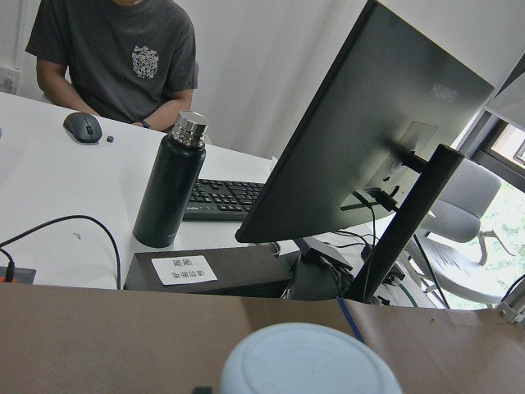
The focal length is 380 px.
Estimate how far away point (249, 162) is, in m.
1.102
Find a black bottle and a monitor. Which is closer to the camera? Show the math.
Black bottle: pixel (181, 153), depth ≈ 55.3 cm
Monitor: pixel (394, 94), depth ≈ 47.4 cm
Compare the depths: 47.4 < 55.3
Closer: monitor
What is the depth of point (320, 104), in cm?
40.2
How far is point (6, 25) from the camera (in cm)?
178.4
